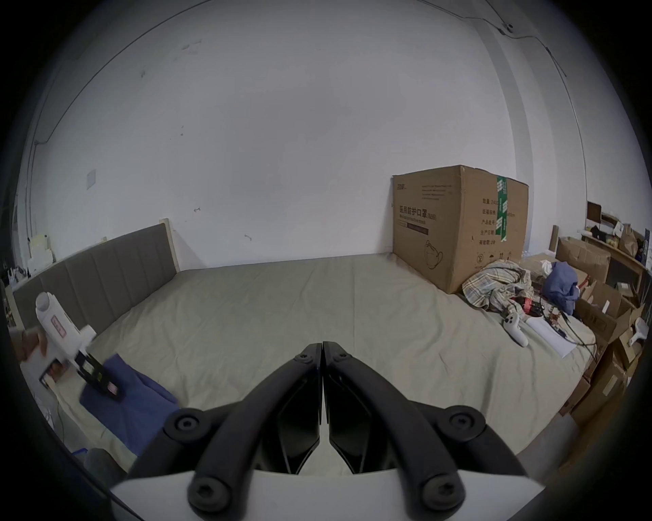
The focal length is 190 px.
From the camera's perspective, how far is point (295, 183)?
1.040 m

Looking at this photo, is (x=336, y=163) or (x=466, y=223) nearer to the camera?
(x=466, y=223)

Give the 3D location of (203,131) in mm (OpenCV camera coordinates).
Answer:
(-756, -803, 860)

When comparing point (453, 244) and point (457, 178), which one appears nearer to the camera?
point (457, 178)

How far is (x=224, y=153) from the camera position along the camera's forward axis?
931 mm

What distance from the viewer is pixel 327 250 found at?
1185mm

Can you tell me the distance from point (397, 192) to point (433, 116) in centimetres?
66.3

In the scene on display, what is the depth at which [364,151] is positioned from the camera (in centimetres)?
100.7

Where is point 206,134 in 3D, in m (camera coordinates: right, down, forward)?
(-0.734, -0.779, 0.870)

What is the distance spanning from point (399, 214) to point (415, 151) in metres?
0.450

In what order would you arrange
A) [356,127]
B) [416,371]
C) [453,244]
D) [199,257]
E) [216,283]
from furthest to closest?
1. [199,257]
2. [356,127]
3. [216,283]
4. [453,244]
5. [416,371]

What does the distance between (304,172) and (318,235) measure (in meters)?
0.382

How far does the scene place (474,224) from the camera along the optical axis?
57.0 centimetres

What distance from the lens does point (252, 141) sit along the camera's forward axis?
930 mm

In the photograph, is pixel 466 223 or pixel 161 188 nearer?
pixel 466 223

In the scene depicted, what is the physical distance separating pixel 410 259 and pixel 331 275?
0.436m

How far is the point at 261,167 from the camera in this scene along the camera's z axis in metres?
0.988

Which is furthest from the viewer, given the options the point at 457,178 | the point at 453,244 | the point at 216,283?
the point at 216,283

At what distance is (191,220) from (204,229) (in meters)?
0.111

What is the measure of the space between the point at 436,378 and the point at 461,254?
0.476 m

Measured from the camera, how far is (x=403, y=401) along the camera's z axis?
2.08 inches

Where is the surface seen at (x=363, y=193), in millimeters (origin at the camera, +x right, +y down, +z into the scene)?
(223, -400, 1093)

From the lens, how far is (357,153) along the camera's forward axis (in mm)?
1009
